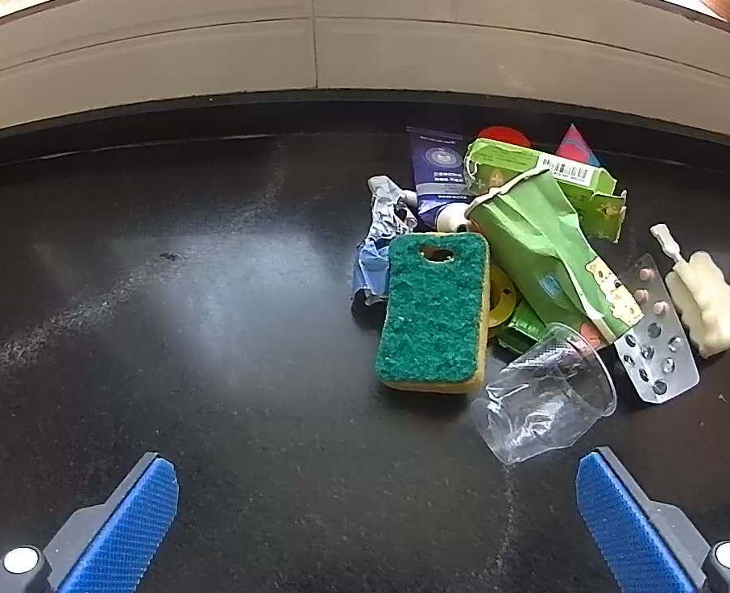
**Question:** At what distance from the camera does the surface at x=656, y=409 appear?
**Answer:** 30.5 centimetres

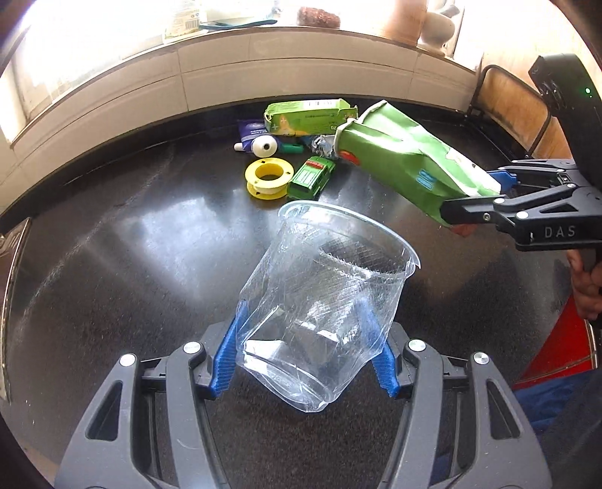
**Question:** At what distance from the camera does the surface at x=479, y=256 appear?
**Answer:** 23.0 centimetres

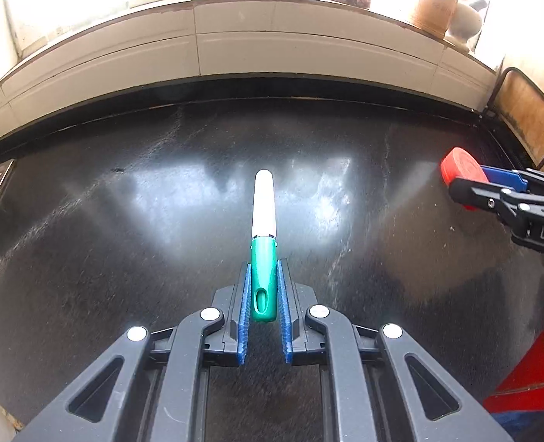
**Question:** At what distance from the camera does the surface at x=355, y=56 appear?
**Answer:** 30.7 centimetres

